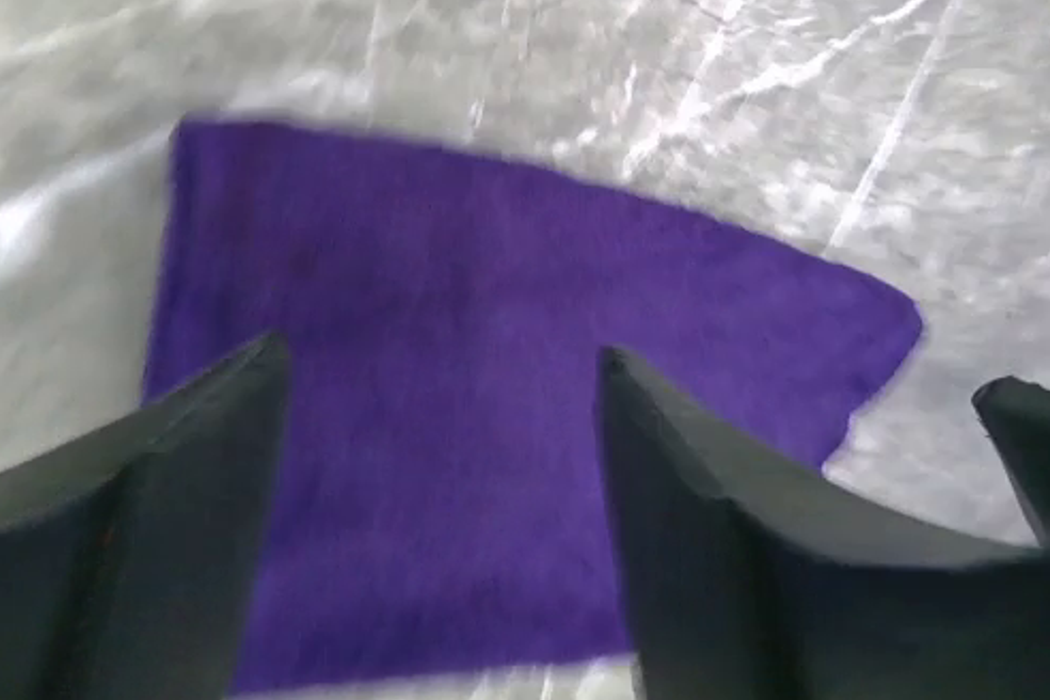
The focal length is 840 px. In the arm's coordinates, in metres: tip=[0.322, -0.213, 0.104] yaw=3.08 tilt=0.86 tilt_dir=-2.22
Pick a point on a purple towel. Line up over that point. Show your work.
Purple towel: at (444, 289)
Where the gripper would land: (282, 277)
Gap right in the picture ~ 0.047 m
Gap up in the picture ~ -0.008 m
Picture right, in the arm's axes = (cos(yaw), sin(yaw)) = (cos(3.08), sin(3.08)) = (-0.998, 0.062)
Picture up, in the arm's axes = (-sin(yaw), cos(yaw)) = (-0.062, -0.998)
Move = gap right * picture right + gap up * picture up = 0.047 * (-0.998, 0.062) + (-0.008) * (-0.062, -0.998) = (-0.046, 0.011) m
New position = tip + move = (0.322, -0.213) + (-0.046, 0.011) = (0.276, -0.202) m
Distance to move = sqrt((-0.046)**2 + 0.011**2) = 0.047 m
Lined up before moving (within 0.02 m)? 0.047 >= 0.02, so no
